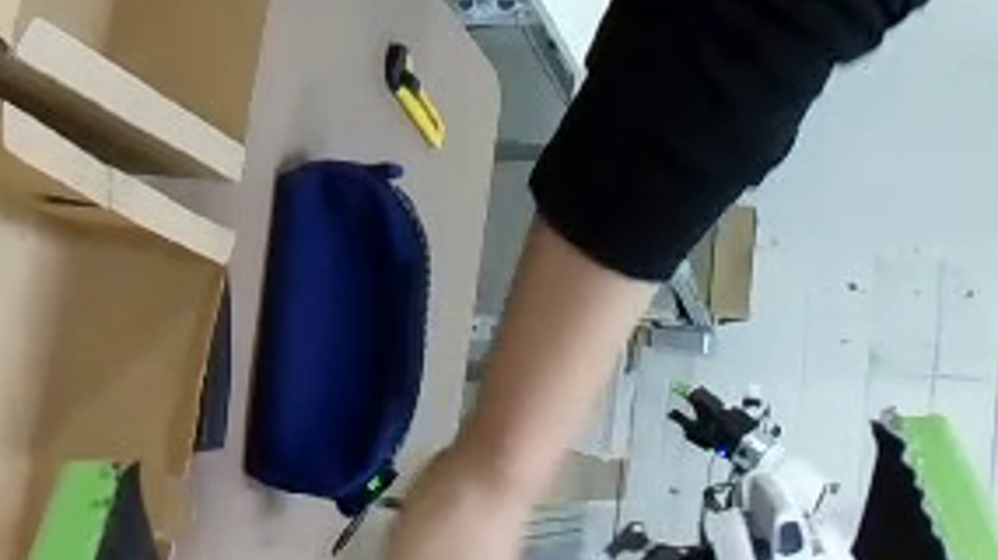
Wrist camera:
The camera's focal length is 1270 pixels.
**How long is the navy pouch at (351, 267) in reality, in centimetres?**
Roughly 21.3 cm.

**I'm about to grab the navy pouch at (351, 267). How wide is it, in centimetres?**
Somewhere near 10.5 cm.

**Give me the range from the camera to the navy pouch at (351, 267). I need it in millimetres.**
It's about 829 mm away.

